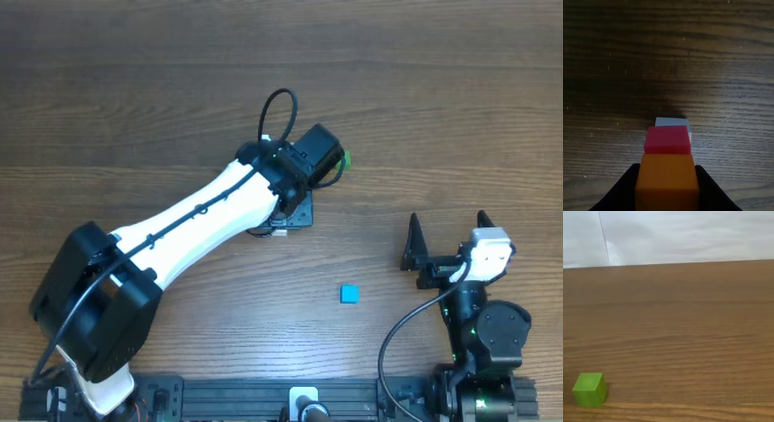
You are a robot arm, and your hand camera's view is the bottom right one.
width of the green cube @ (589,389) (centimeters) = 3.7
